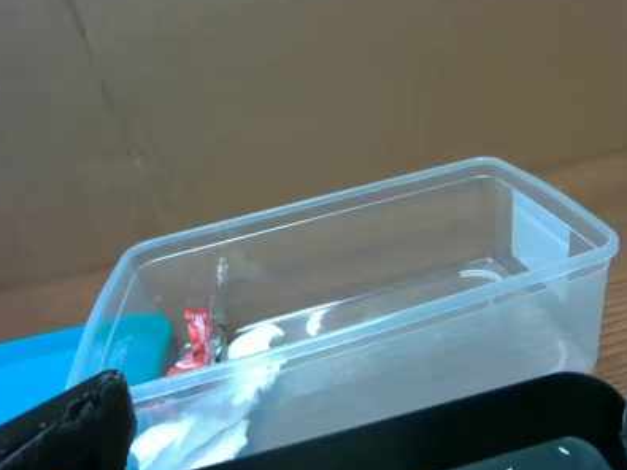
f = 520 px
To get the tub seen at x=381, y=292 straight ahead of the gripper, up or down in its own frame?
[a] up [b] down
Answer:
b
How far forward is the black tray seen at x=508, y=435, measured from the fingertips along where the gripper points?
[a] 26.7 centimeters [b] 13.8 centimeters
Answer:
b
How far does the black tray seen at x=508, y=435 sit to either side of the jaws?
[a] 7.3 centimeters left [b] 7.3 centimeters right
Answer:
b
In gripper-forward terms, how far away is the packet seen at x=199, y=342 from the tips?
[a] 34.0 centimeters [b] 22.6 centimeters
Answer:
b
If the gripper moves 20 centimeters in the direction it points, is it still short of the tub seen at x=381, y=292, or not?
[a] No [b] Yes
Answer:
b
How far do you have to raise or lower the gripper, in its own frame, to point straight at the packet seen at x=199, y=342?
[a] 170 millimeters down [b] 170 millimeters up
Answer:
a
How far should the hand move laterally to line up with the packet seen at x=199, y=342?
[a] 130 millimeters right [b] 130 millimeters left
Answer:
b
